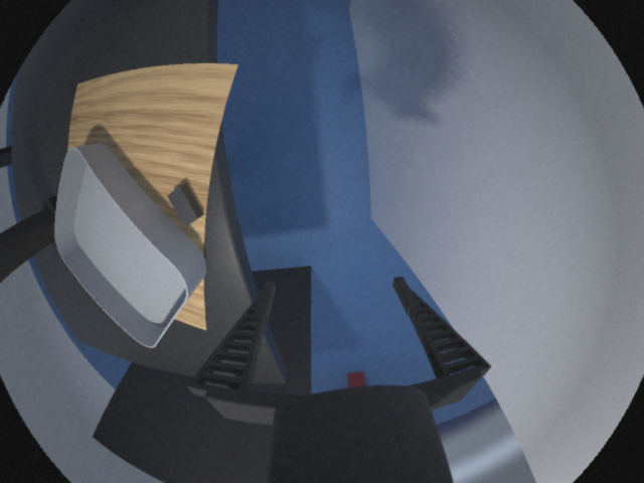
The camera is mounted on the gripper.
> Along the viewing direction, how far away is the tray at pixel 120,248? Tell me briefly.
Looks like 0.192 m.
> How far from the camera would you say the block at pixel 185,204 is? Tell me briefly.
0.169 m, roughly.
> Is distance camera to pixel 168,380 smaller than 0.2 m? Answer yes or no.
no
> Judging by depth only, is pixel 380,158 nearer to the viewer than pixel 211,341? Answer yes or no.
no
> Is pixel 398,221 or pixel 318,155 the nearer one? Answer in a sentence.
Pixel 398,221 is closest.
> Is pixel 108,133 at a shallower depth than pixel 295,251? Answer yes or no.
yes
